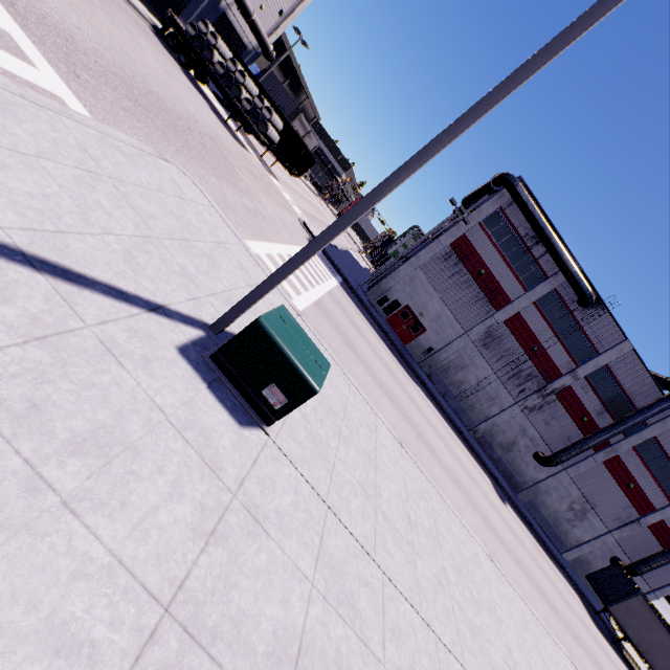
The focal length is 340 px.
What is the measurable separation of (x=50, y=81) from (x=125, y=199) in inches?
138

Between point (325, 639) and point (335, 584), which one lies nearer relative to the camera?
point (325, 639)

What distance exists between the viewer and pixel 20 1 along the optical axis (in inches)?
301

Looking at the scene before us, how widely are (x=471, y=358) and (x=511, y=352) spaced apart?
333 cm

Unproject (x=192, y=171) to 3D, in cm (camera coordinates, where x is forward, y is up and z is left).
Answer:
(1053, 515, 449)

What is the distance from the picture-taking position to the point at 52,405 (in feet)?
8.96

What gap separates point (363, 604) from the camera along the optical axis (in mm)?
4426

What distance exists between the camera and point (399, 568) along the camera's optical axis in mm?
5699

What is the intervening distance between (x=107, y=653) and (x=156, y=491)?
1.10 metres

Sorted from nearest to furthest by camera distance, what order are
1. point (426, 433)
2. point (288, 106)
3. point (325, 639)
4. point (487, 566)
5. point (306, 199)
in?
1. point (325, 639)
2. point (487, 566)
3. point (426, 433)
4. point (306, 199)
5. point (288, 106)

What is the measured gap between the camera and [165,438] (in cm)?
346

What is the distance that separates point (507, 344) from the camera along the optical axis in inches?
1143

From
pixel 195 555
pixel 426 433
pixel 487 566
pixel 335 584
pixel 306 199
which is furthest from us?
pixel 306 199

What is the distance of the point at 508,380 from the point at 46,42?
32.9 m

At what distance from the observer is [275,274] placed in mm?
5016

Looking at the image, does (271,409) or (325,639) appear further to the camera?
(271,409)

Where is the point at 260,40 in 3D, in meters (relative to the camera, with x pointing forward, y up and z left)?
(30.34, 26.69, 6.78)

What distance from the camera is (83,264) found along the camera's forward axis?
156 inches

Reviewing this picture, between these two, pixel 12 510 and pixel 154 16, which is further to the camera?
pixel 154 16

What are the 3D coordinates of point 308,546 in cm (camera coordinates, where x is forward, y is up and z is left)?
(422, -267, 34)

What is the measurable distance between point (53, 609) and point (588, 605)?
40.7 m

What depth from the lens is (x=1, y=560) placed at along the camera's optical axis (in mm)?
1994

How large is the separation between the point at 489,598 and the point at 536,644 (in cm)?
277
